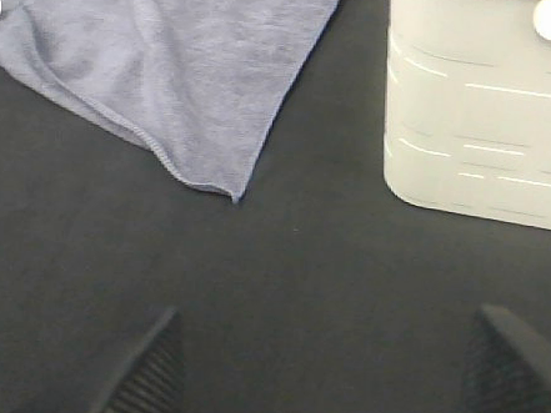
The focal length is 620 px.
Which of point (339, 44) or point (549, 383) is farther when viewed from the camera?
point (339, 44)

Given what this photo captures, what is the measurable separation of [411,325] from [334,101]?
0.22 metres

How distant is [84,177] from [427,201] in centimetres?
25.8

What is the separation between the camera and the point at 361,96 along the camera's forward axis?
1.743 ft

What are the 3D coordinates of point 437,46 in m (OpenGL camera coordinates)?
(0.088, 0.087, -0.333)

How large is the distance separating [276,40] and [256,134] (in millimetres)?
124

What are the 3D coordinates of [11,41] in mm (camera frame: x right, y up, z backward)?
(-237, 149, -585)

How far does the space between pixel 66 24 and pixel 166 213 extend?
259mm

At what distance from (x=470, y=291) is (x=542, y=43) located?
6.75 inches

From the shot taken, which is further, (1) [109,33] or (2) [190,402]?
(1) [109,33]

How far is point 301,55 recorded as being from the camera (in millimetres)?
567

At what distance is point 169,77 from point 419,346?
313 millimetres

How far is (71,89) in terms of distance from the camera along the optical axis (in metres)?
0.54

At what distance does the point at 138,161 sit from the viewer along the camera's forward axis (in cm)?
49.5

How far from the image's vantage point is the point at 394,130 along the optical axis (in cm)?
40.6

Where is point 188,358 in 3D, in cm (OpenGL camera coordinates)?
(-5.3, -9.3, -39.1)

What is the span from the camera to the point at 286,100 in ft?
1.75

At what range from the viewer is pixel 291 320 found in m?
0.40

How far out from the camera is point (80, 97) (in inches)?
21.08

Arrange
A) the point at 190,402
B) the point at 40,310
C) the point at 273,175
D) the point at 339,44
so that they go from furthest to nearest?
the point at 339,44 → the point at 273,175 → the point at 40,310 → the point at 190,402

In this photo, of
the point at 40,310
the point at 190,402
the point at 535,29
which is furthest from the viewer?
the point at 40,310

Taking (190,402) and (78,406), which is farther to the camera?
(190,402)

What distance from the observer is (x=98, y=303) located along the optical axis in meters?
0.42
